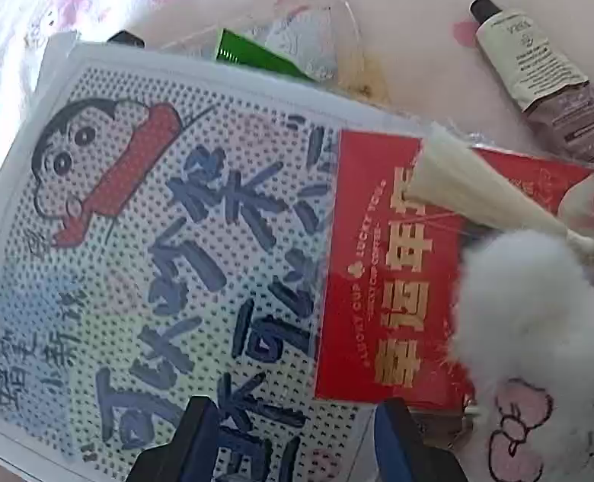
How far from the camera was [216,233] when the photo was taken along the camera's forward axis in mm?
160

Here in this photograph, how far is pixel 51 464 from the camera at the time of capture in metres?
0.144

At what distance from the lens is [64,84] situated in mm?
173

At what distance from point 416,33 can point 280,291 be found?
15.1cm

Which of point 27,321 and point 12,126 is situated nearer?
point 27,321

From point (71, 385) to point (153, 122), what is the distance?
0.102 m

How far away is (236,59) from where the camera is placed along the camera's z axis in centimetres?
20.4

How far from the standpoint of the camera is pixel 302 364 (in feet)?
0.496

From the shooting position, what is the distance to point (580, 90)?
0.555 feet

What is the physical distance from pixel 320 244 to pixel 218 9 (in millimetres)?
197

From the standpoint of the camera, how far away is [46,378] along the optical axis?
15.0 centimetres

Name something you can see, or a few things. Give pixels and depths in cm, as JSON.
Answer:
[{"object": "cartoon-printed packet", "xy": [165, 285], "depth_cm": 15.7}, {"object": "cream tube", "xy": [554, 87], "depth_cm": 17.4}, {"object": "green packet", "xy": [245, 50], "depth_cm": 20.4}]

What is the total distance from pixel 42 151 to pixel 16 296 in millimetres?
58

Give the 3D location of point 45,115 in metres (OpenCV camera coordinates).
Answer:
(-0.103, -0.054, 0.170)

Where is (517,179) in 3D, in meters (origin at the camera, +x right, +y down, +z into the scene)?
(0.078, -0.023, 0.154)

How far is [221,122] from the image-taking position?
0.550ft

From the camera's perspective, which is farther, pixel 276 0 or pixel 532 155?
pixel 276 0

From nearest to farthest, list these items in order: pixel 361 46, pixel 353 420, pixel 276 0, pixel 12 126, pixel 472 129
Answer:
pixel 353 420 → pixel 472 129 → pixel 361 46 → pixel 276 0 → pixel 12 126
